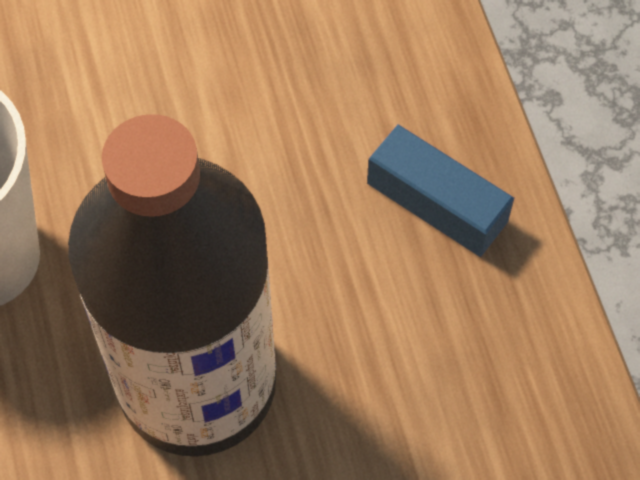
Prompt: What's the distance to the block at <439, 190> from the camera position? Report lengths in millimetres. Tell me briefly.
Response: The block at <439, 190> sits 636 mm from the camera.

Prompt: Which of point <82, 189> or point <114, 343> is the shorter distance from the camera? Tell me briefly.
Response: Comparing how far point <82, 189> and point <114, 343> are from the camera, the nearer is point <114, 343>.

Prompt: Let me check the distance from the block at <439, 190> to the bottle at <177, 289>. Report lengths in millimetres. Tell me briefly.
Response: distance from the block at <439, 190> to the bottle at <177, 289> is roughly 194 mm

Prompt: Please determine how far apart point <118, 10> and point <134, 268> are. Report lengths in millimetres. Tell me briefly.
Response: The actual distance between point <118, 10> and point <134, 268> is close to 273 mm.

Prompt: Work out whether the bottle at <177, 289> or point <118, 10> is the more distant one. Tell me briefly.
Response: Comparing point <118, 10> and the bottle at <177, 289>, the more distant object is point <118, 10>.

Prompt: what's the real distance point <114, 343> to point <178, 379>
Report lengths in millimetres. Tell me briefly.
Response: A straight line from point <114, 343> to point <178, 379> would be 30 mm long.

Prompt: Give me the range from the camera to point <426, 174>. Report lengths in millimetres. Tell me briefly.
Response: Measured from the camera, point <426, 174> is 640 mm away.

